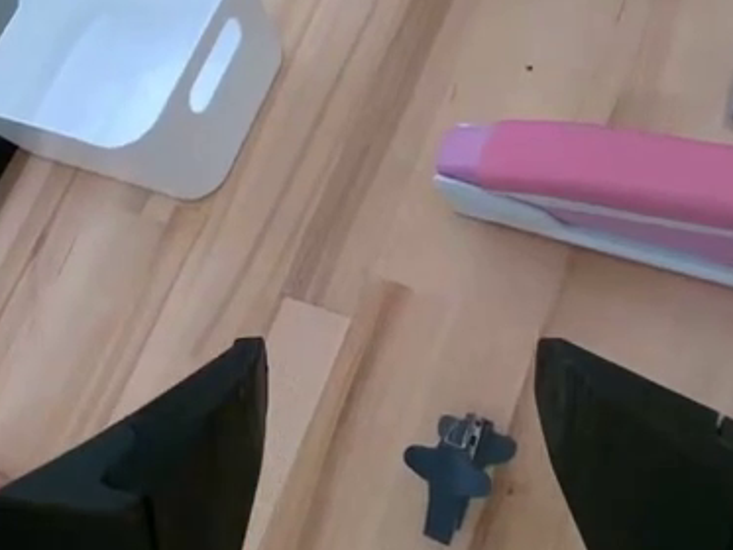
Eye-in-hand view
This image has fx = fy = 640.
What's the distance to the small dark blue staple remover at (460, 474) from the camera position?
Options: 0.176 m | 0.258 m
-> 0.258 m
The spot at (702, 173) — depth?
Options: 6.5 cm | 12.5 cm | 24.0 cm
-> 24.0 cm
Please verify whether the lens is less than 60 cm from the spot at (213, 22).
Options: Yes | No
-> Yes
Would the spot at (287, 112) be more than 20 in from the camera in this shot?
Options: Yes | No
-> No
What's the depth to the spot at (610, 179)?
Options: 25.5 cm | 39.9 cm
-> 25.5 cm
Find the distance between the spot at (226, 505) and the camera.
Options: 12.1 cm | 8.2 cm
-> 8.2 cm
